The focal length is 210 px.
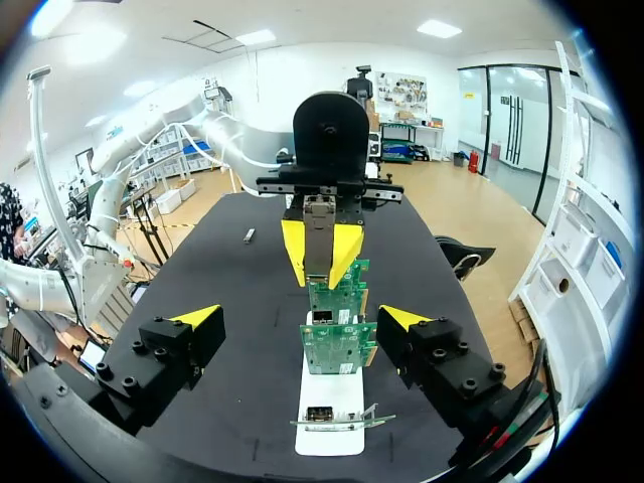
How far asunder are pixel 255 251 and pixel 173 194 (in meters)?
3.034

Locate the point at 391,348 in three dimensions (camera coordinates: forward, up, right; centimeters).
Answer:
(8.1, -5.2, 3.8)

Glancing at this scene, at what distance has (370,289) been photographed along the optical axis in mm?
360

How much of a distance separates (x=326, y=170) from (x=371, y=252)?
0.989 ft

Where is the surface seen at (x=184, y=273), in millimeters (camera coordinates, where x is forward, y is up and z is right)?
(429, -89, -287)

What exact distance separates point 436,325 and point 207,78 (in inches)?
188.04

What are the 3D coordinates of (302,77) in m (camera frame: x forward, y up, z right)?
(2.993, 2.757, -0.106)

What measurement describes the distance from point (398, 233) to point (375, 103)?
3797 mm

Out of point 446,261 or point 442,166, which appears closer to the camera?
point 446,261

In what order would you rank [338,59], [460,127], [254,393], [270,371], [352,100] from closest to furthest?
[352,100] < [254,393] < [270,371] < [338,59] < [460,127]

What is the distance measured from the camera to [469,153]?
327.4 centimetres

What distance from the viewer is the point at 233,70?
2888 millimetres

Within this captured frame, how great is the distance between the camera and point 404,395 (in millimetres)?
193

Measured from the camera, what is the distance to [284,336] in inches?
11.66

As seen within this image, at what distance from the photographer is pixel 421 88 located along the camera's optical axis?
115.82 inches

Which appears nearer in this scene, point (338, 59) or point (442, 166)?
point (338, 59)

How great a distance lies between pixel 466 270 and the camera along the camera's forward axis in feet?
2.510

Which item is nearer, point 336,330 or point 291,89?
point 336,330

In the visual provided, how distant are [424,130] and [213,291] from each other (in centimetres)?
449.1

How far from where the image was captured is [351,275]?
222 mm

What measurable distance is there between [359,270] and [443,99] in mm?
4756

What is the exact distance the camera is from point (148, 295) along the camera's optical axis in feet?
1.205

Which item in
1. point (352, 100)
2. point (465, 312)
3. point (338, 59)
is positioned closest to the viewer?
point (352, 100)
